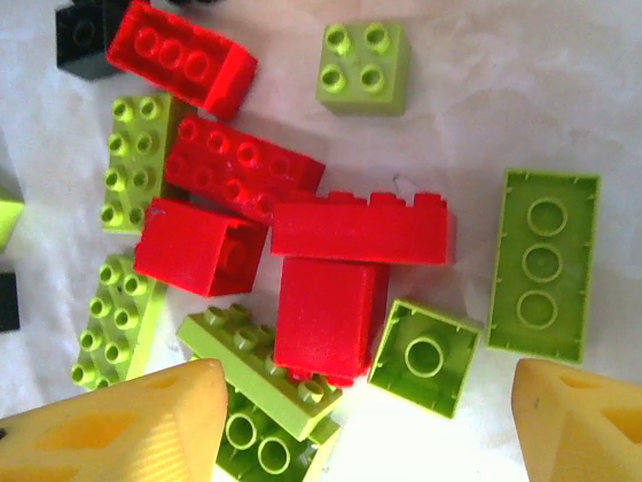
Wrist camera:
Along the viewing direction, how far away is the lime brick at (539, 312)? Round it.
15 cm

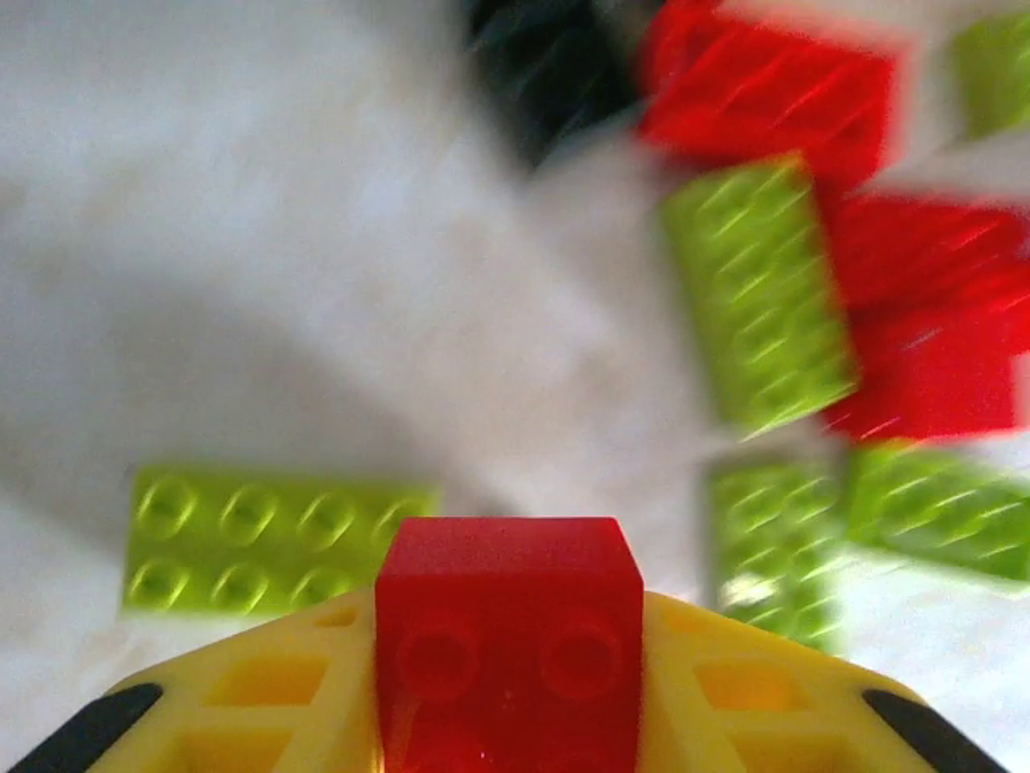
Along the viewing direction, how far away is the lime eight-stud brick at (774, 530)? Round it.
17 cm

